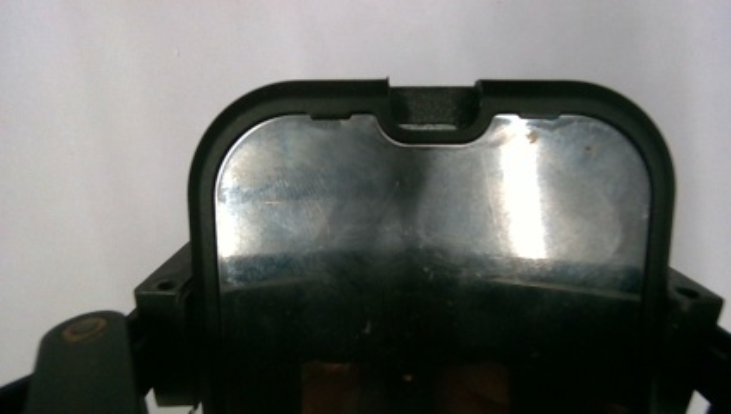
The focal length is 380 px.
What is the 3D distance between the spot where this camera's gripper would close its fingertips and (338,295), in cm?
4.5

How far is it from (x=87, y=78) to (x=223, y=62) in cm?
5.1

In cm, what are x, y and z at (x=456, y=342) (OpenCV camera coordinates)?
(1.8, 2.6, 7.1)

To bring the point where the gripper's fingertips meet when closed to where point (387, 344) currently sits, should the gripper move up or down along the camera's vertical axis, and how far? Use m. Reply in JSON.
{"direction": "down", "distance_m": 0.018}

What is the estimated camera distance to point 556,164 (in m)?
0.066

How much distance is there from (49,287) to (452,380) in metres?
0.161

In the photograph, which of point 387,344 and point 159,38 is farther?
point 159,38

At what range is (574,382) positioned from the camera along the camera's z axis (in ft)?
0.239

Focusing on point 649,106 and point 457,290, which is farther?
point 649,106

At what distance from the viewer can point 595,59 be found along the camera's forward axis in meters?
0.135

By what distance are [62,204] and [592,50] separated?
20.7 centimetres

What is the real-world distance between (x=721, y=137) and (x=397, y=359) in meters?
0.154

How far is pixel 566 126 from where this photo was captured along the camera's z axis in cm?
6.5

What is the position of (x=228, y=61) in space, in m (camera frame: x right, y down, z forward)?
(-0.049, -0.053, 0.135)

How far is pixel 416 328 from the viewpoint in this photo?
2.79 inches

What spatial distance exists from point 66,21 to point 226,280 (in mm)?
131

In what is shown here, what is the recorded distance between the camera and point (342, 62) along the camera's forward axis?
0.135 m

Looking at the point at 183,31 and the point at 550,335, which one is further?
the point at 183,31

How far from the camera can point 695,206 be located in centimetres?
14.2

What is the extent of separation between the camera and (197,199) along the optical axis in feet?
0.224

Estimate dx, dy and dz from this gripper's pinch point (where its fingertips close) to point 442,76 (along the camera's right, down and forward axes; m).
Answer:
(0.019, -0.056, 0.024)

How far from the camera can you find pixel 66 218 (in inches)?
5.66

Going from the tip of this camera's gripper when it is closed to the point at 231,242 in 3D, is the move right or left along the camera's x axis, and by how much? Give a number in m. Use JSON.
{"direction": "left", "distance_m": 0.034}

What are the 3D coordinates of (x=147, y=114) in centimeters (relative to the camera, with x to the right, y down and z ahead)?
(-8.0, -3.5, 13.8)

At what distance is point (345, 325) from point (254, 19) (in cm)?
11.5
